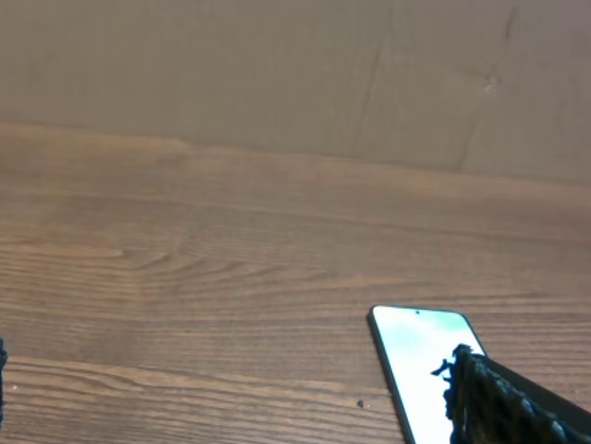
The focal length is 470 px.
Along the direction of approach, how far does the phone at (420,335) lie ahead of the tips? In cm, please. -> ~19.4 cm
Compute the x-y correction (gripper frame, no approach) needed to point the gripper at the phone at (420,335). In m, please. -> right by 0.138 m; down by 0.161 m
